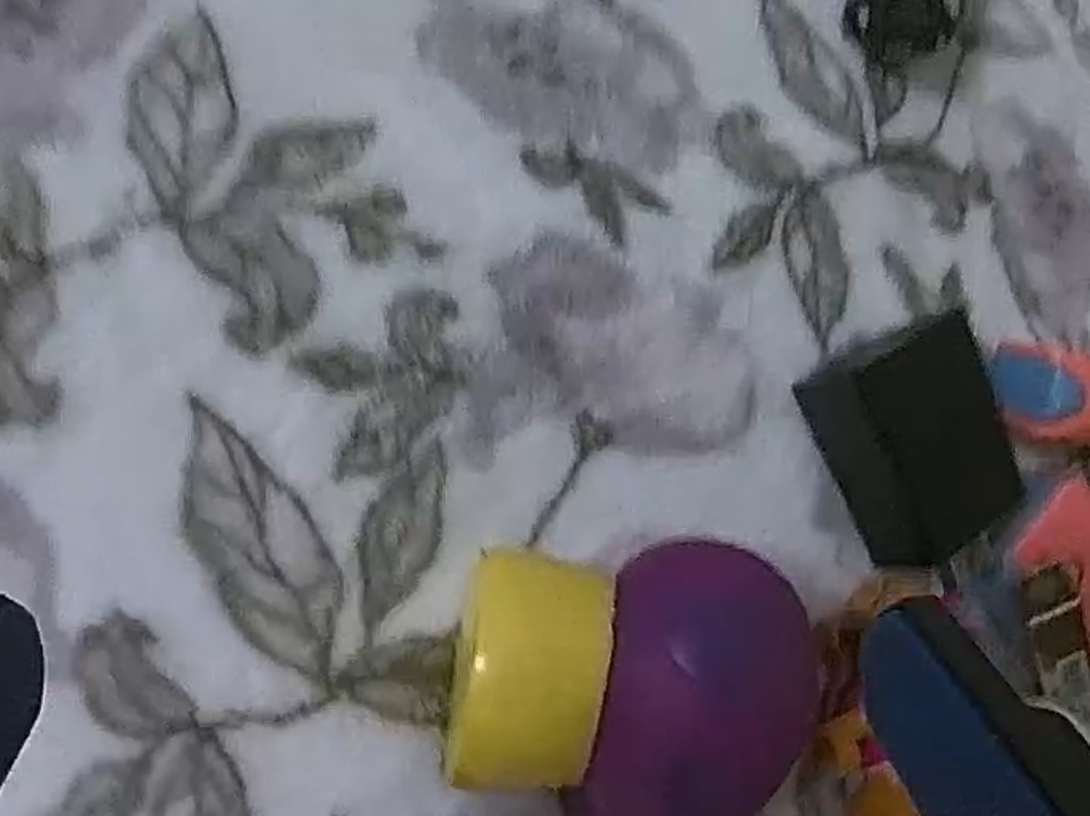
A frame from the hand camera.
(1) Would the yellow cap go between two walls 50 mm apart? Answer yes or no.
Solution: Yes
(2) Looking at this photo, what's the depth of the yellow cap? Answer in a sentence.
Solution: Relative to the camera, the yellow cap sits at a depth of 149 mm.
